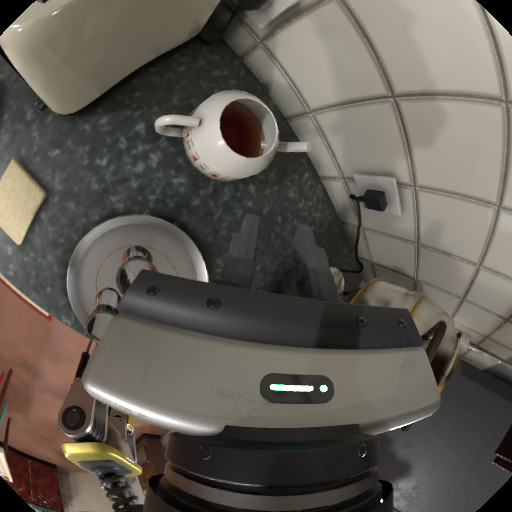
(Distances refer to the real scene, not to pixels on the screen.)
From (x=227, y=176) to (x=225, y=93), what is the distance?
0.11m

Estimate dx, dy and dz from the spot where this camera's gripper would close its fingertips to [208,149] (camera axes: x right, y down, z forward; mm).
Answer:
(-68, -99, 49)

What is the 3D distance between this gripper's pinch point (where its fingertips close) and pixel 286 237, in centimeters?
26.4

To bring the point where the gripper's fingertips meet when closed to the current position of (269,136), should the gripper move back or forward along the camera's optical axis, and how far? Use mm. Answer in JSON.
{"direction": "forward", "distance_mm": 112}

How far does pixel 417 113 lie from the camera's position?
152mm

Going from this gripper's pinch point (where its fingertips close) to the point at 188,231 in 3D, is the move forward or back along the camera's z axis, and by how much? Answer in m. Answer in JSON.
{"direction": "forward", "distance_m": 0.148}

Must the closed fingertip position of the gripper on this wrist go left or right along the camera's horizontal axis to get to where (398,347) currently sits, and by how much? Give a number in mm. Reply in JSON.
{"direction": "right", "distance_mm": 35}

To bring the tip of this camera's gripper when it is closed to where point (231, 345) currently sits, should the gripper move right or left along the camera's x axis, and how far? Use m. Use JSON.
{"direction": "left", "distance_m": 0.022}

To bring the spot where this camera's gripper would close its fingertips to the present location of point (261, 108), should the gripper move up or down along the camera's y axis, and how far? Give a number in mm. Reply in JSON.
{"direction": "up", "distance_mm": 186}

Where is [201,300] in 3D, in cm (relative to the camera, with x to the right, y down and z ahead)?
(-1.7, 1.4, 6.0)

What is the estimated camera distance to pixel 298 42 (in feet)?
0.54

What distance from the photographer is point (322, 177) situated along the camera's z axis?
0.42 meters

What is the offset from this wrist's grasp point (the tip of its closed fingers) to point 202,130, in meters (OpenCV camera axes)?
(-0.074, -0.118, 0.037)

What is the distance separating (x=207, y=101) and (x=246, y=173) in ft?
0.34

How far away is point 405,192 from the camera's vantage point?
27.3 centimetres

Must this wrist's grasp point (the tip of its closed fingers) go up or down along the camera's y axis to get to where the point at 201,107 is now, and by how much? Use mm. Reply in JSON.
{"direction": "up", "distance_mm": 150}

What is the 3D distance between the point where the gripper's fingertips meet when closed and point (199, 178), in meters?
0.19

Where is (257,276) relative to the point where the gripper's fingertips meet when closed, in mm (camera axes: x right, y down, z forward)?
(-12, 59, 248)

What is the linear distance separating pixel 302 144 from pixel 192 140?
0.15 metres

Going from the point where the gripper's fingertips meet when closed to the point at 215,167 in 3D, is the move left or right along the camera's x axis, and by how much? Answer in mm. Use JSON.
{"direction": "left", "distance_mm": 62}
